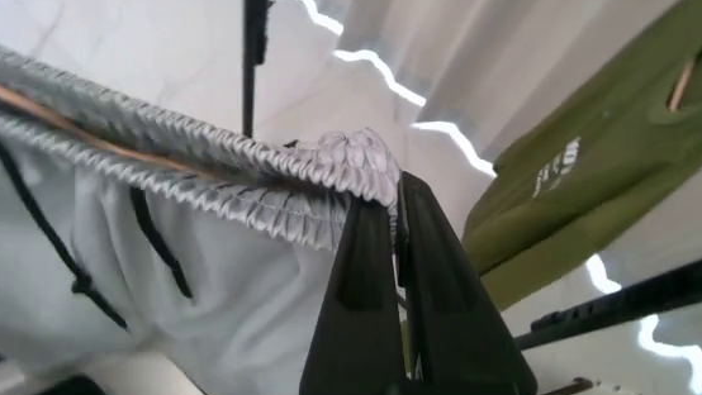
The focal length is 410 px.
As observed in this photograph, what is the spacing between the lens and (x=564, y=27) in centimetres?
100.9

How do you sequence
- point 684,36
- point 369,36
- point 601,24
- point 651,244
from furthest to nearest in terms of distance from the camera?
point 369,36 → point 651,244 → point 601,24 → point 684,36

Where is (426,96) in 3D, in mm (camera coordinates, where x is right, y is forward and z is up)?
(266, 1433, 354)

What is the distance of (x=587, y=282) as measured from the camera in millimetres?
1347

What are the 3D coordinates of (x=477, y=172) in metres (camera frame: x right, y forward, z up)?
(0.441, 1.421, 0.086)

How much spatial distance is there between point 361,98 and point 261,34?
742 mm

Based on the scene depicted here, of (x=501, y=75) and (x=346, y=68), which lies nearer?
(x=501, y=75)

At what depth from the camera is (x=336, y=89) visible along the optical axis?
4.816 feet

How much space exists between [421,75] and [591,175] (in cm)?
112.7

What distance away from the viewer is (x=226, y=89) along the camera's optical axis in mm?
1348

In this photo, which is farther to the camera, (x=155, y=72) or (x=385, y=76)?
(x=385, y=76)

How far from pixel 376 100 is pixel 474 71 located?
1.194ft

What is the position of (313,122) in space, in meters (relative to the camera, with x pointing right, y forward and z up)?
(-0.123, 1.373, 0.252)

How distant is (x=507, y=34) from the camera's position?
113.6 centimetres

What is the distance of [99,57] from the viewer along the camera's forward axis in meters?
1.285

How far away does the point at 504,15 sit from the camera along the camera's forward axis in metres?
1.103

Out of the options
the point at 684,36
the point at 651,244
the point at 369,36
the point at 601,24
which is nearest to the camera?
the point at 684,36

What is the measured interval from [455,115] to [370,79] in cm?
34.7

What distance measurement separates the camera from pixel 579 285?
4.385 ft

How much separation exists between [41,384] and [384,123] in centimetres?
114.5

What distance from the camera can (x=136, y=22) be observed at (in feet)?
4.559

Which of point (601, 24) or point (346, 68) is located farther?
point (346, 68)
